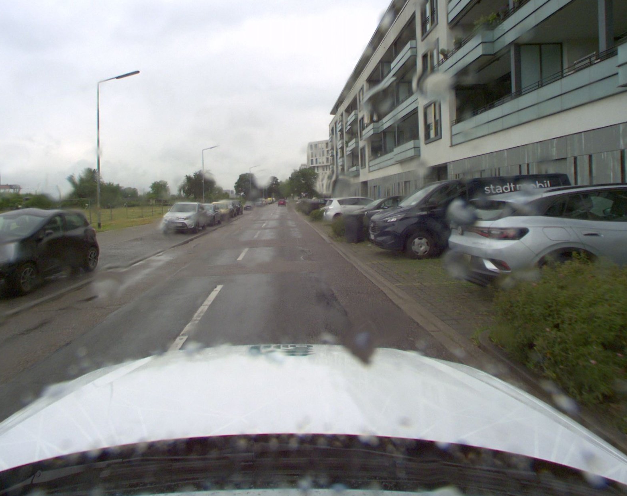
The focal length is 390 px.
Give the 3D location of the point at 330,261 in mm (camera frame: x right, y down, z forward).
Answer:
(362, 291, 10080)

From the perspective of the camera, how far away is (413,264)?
30.9 feet

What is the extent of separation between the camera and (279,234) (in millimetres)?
17865

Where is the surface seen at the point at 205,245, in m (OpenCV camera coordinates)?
(-4.30, -0.11, 14.88)

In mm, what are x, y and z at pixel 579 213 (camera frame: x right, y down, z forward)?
(3919, -550, 6246)

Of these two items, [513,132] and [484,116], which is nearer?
[513,132]

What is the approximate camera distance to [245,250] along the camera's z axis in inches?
497

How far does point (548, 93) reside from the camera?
48.8ft

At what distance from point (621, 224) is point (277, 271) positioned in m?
5.69

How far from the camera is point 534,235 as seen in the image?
5.18 m

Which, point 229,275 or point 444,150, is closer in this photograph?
point 229,275

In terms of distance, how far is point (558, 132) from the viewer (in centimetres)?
1443

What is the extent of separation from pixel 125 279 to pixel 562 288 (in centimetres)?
788

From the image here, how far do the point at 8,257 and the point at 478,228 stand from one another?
7615mm

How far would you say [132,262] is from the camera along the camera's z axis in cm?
1086

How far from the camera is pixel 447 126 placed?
76.8 ft

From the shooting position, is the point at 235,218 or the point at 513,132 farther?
the point at 235,218

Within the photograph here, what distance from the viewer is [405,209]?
9.98 m

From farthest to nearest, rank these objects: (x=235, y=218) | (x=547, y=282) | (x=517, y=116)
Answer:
(x=235, y=218) > (x=517, y=116) > (x=547, y=282)

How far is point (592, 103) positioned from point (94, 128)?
22.0 metres

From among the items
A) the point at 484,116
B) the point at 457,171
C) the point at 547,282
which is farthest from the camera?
the point at 457,171

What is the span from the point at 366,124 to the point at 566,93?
29.5 meters

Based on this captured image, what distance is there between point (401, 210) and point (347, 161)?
51.1m
